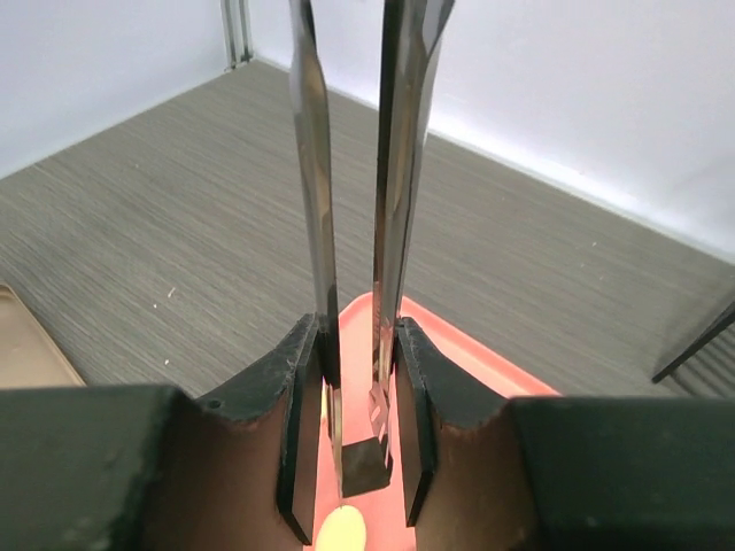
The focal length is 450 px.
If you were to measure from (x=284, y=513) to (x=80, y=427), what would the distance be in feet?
0.177

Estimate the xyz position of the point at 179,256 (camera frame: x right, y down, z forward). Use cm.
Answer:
(-17.0, -1.7, 40.2)

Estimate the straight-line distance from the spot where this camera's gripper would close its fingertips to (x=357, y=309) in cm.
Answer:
22.6

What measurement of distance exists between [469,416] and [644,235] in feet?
1.654

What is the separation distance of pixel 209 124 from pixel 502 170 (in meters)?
0.356

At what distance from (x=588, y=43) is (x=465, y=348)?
33.8cm

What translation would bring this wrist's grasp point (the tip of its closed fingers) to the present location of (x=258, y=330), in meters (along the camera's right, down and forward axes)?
(-0.086, 0.026, 0.212)

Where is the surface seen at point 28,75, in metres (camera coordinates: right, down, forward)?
(-0.371, -0.217, 0.485)

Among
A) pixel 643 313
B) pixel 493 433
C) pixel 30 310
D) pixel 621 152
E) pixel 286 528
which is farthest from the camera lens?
pixel 621 152

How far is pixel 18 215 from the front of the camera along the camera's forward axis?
1.367 feet

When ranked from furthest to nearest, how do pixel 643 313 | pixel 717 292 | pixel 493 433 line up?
pixel 717 292 > pixel 643 313 > pixel 493 433

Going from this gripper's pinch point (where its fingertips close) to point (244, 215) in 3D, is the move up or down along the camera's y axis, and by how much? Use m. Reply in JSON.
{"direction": "up", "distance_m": 0.077}

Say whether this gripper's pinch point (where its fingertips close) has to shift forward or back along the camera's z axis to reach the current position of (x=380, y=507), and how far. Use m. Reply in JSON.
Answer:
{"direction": "forward", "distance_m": 0.131}

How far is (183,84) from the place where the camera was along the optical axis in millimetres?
653

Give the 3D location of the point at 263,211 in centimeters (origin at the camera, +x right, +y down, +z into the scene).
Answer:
(-10.6, -6.3, 45.1)

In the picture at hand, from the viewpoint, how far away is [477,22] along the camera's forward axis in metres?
0.495

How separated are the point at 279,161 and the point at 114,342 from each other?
26.2cm

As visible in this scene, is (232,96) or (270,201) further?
(232,96)

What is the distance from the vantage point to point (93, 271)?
0.383m

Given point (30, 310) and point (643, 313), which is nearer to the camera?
point (30, 310)

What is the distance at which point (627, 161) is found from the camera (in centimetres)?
49.7

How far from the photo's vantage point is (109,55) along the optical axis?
0.546m

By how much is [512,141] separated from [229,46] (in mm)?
453

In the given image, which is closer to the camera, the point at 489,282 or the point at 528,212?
the point at 489,282

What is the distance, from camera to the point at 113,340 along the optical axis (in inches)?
13.48

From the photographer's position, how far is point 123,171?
0.471 metres

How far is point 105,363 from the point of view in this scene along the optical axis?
33.0 cm
